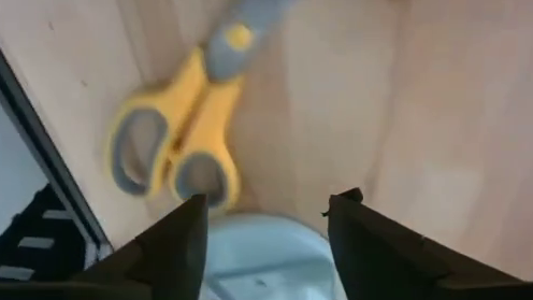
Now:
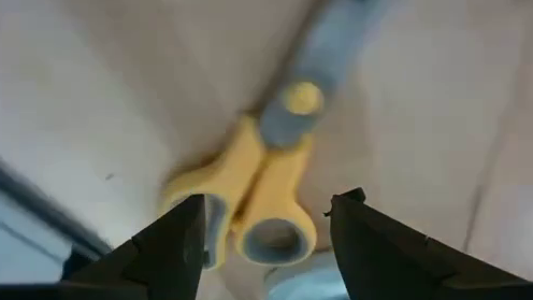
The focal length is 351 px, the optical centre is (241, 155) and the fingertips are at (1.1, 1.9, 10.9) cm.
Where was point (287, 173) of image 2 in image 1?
[221, 109]
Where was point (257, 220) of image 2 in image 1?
[191, 155]
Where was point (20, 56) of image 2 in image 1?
out of view
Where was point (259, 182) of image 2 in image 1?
[200, 111]
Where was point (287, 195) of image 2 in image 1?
[218, 131]
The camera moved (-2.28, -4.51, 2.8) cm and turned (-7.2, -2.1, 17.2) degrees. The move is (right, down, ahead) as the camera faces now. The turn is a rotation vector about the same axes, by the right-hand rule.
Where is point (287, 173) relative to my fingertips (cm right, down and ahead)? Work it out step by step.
Same point in image 1: (221, 109)
Lens distortion: small
With the camera's turn undone = (221, 109) rotated by (7.2, 2.1, -17.2) degrees = (214, 70)
Shift in y = 70 - 173 = -103 px
Pixels from centre = 70 - 155 = -85 px
Depth = (focal length * move down - pixels from centre * move ahead) / shift = (351 * (-4.51) - (-85) * 2.8) / (-103) = (-1583.01 - (-238)) / (-103) = -1345.01 / (-103) = 13.1 cm
Right of the camera = (x - centre x) * depth / focal length = (287 - 241) * 13.1 / 351 = 1.7 cm
Down from the camera = (y - centre y) * depth / focal length = (173 - 155) * 13.1 / 351 = 0.7 cm
From the fingertips = (right, down, depth) - fingertips = (1.7, 0.7, 13.1) - (1.1, 1.9, 10.9) = (0.6, -1.2, 2.2) cm
Between the fingers? no
